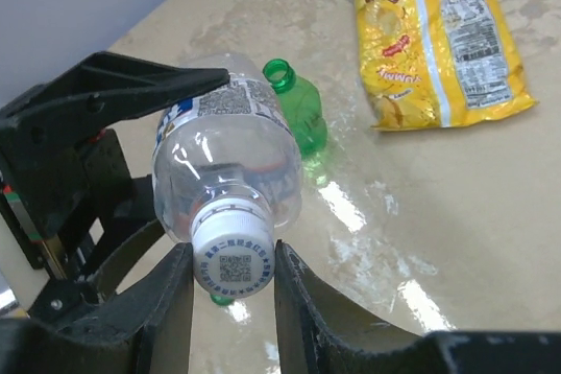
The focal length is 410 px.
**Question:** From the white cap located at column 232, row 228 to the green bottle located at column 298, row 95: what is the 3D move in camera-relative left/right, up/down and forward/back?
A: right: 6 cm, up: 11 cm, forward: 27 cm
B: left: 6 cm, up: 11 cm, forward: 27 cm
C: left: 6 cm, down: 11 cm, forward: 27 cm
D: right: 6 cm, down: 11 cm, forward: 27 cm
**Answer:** A

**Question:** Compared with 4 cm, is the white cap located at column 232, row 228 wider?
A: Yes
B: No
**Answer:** B

